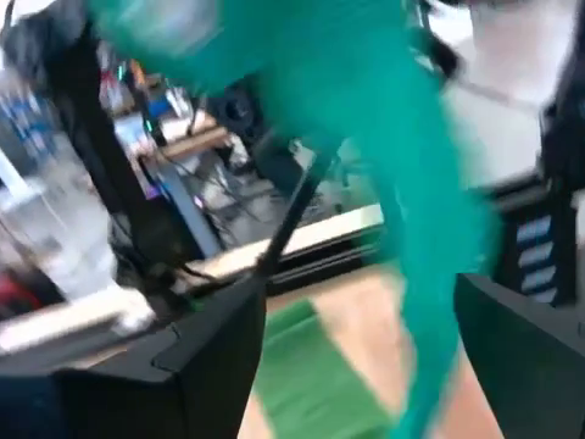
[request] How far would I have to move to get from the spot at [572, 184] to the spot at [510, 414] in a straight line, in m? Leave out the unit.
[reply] 0.561
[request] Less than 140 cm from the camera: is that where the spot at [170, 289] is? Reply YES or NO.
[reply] YES
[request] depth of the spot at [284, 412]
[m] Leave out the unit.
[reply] 0.402
